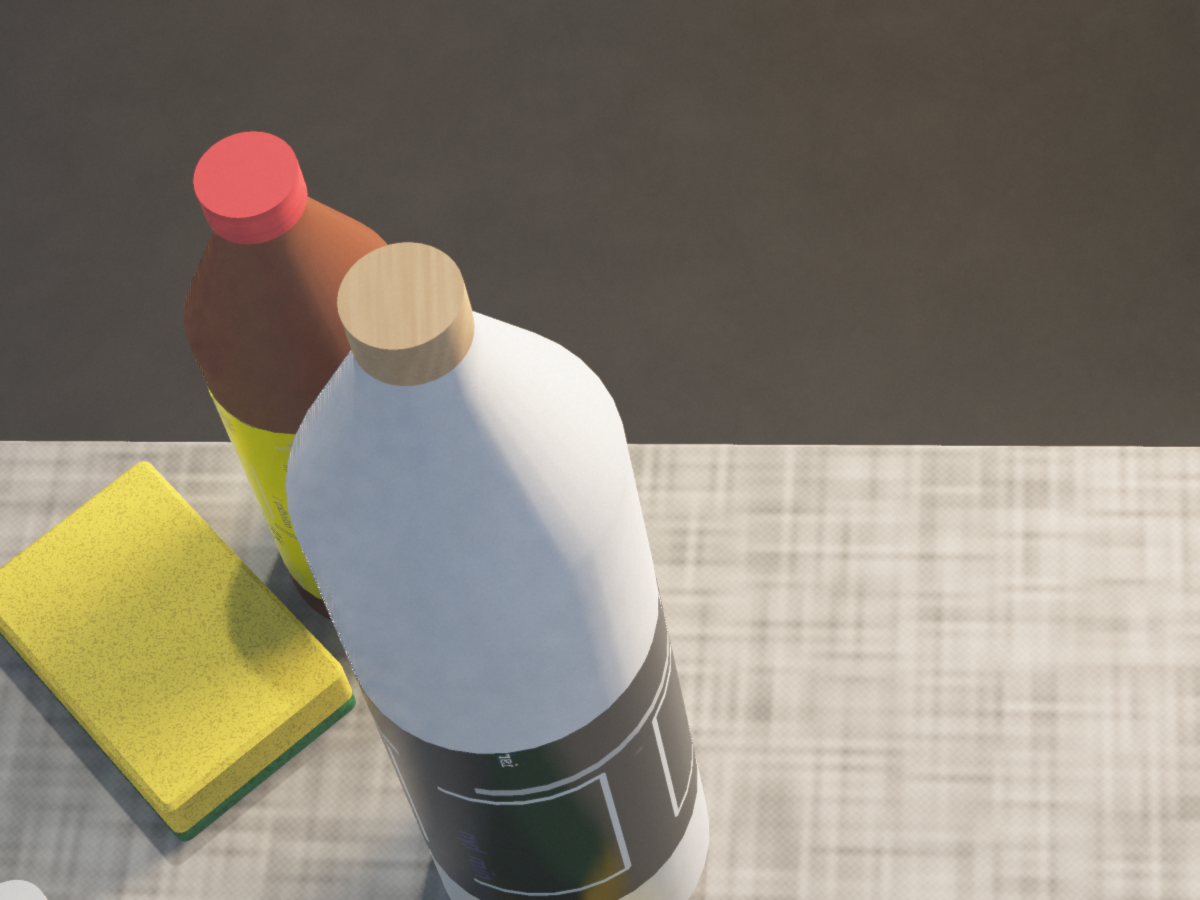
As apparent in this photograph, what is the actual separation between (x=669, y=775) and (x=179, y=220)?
4.244ft

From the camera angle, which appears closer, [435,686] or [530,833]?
[435,686]

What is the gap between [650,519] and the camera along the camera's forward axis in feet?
3.35

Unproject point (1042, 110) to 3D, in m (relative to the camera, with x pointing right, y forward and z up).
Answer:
(0.304, 2.064, 0.234)

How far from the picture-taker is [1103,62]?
6.820 feet

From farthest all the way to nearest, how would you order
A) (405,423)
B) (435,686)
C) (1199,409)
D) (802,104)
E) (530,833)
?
(802,104), (1199,409), (530,833), (435,686), (405,423)

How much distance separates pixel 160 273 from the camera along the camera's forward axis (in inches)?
82.04

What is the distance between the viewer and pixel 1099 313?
1.97m

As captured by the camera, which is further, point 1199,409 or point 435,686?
point 1199,409

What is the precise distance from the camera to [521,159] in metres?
2.10

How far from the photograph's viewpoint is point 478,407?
71.7cm

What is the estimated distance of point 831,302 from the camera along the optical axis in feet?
6.57

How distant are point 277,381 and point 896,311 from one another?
3.780ft

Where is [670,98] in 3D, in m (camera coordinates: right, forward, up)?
(0.050, 2.108, 0.247)

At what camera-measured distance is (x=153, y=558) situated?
3.297ft

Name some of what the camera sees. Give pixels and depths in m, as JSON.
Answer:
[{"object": "bottle", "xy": [497, 595], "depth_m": 0.740}]

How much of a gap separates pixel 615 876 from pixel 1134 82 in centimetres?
128.6

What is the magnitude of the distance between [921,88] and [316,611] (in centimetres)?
115.7
